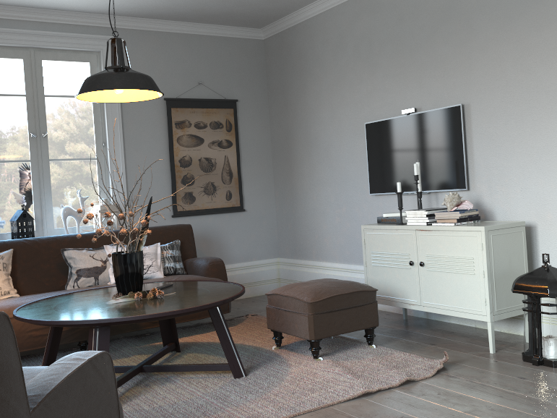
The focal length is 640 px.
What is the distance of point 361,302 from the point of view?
4.00m

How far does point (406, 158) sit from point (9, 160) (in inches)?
130

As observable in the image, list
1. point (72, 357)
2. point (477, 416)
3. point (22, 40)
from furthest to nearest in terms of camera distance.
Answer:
point (22, 40) > point (477, 416) > point (72, 357)

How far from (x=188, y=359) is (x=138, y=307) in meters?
0.87

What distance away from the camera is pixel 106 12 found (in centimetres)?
568

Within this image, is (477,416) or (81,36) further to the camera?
(81,36)

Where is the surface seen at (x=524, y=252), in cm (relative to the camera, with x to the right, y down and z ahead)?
(153, 27, 396)

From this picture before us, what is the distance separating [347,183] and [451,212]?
1.70 m

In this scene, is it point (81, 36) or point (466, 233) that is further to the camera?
point (81, 36)

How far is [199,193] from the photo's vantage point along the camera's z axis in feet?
20.5

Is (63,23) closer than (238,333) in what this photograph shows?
No

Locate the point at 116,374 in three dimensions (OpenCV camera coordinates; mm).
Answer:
(-976, 999, 3906)

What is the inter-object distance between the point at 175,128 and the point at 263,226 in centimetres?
137

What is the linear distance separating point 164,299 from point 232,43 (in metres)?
3.64

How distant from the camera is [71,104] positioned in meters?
5.70

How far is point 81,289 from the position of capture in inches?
183

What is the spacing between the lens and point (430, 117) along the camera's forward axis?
471cm

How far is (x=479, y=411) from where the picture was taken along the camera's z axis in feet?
9.46

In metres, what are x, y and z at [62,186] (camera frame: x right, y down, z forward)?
(-1.89, -0.20, 5.65)

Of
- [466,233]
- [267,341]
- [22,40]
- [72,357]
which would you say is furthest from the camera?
[22,40]

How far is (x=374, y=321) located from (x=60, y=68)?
3571 mm

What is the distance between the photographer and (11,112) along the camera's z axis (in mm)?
5435

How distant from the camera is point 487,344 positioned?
4.01 m
